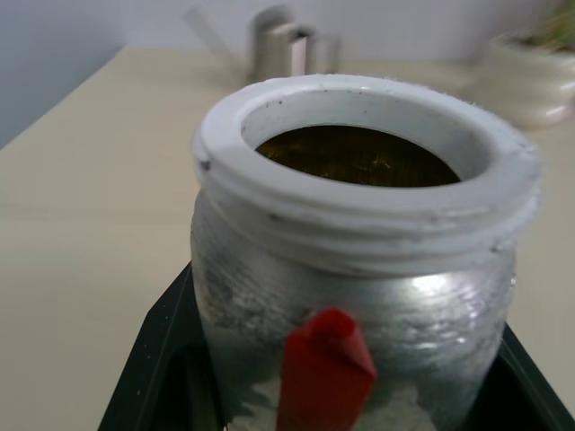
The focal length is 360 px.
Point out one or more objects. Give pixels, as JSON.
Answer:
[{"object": "jar", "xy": [359, 269]}]

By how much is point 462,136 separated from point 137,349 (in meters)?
0.067

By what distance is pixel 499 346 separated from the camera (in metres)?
0.064

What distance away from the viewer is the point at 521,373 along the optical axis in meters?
0.060

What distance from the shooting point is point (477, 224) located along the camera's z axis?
0.197ft

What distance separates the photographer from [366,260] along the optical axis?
0.061 meters

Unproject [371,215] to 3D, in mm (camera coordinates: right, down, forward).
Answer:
(14, 0, 60)

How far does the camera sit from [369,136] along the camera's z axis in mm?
71

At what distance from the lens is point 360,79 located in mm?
67

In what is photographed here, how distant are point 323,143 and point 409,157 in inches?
0.68

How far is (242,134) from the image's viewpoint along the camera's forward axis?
6.0 cm

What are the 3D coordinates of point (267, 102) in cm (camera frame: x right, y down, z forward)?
(-0.4, -2.1, 6.4)

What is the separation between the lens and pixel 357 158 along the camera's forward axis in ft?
0.247
